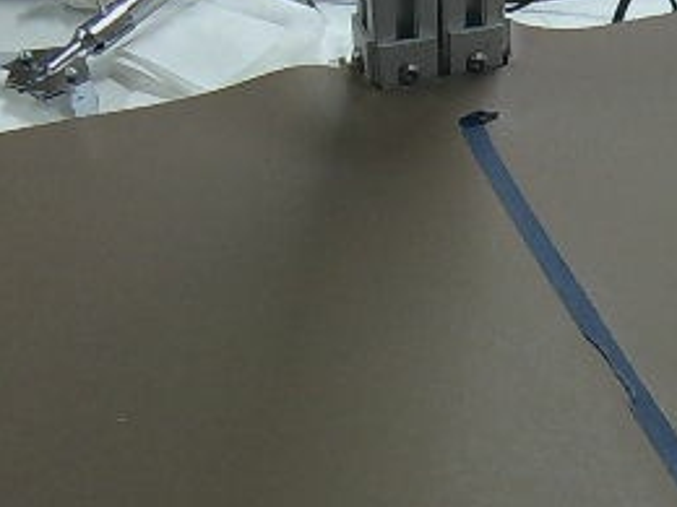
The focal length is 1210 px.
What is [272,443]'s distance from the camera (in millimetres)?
413

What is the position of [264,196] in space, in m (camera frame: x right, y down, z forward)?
(-0.030, -0.023, 0.518)

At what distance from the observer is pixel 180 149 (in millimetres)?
548

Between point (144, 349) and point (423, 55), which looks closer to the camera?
point (144, 349)

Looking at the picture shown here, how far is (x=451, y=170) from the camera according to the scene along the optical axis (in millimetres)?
525

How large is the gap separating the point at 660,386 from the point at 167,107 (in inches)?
10.52

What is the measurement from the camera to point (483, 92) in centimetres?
56.7

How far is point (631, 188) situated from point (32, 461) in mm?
260

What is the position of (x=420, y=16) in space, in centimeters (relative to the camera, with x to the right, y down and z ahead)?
(3.7, -10.3, 54.5)

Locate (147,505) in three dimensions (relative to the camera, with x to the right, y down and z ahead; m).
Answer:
(-0.061, 0.081, 0.397)

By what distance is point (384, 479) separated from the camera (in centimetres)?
39.6

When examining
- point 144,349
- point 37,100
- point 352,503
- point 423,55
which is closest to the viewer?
point 352,503

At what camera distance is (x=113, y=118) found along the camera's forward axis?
56.9 cm

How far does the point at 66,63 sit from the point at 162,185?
0.266 metres

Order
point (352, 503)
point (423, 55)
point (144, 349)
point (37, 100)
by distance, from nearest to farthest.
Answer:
point (352, 503) < point (144, 349) < point (423, 55) < point (37, 100)

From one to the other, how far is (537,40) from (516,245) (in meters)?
0.155

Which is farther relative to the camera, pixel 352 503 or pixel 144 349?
pixel 144 349

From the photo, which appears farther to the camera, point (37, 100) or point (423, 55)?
point (37, 100)

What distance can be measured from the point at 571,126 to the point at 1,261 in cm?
24.5

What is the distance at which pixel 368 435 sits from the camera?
0.412 metres

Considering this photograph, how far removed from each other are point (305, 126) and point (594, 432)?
21.4 centimetres

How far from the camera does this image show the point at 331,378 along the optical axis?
0.435m

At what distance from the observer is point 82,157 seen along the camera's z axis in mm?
548
